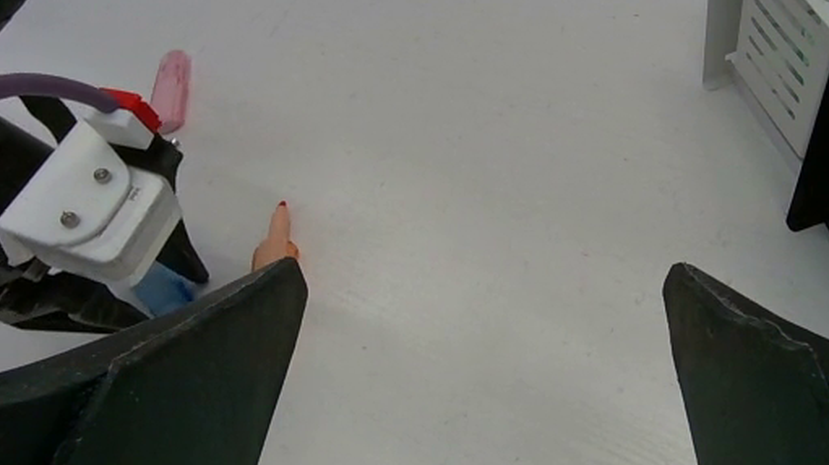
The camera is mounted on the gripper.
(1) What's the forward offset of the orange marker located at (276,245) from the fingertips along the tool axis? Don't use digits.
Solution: fourteen centimetres
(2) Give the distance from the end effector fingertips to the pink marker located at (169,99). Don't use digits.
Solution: forty-three centimetres
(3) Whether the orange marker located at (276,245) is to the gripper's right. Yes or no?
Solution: no
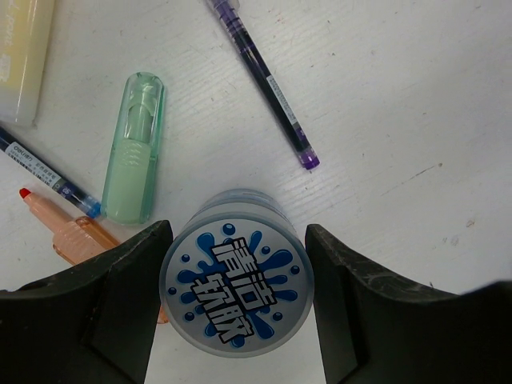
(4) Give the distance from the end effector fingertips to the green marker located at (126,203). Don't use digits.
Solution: seven centimetres
